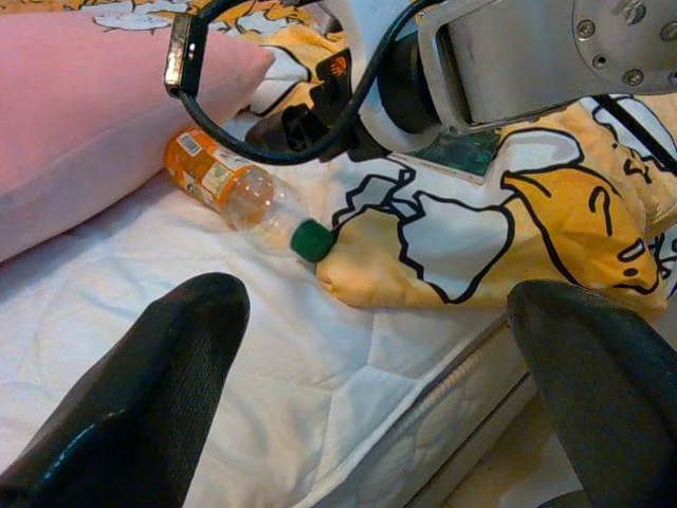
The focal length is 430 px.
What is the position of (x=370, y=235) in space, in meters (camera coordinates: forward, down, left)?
(0.342, -0.015, -0.022)

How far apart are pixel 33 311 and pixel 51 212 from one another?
0.072m

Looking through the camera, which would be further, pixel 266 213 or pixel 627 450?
pixel 266 213

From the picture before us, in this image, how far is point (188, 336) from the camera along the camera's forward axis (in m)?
0.071

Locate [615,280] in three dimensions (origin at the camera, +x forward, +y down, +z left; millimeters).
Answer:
(356, 21, -223)

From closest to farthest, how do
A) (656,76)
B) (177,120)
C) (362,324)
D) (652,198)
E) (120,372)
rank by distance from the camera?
(120,372) < (656,76) < (362,324) < (177,120) < (652,198)

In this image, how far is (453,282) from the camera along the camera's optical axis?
33.6 centimetres

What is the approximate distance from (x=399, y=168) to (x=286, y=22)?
0.510 metres

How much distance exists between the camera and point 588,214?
1.185 feet

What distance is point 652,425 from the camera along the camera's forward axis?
0.199 feet

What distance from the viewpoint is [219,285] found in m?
0.089

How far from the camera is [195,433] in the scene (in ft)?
0.254

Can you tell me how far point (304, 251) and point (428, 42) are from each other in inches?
7.22

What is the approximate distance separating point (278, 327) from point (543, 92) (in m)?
0.223

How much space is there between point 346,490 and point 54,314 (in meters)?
0.242

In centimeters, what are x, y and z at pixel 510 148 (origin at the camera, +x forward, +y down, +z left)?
(39.7, -9.8, -15.3)

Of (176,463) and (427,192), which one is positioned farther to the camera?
(427,192)

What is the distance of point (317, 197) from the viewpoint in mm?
372

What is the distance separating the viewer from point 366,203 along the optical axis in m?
0.366

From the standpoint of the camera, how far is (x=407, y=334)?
334 millimetres

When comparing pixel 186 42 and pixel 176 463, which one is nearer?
pixel 176 463

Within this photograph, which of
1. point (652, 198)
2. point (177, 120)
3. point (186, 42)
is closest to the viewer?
point (186, 42)

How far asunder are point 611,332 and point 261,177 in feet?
1.046
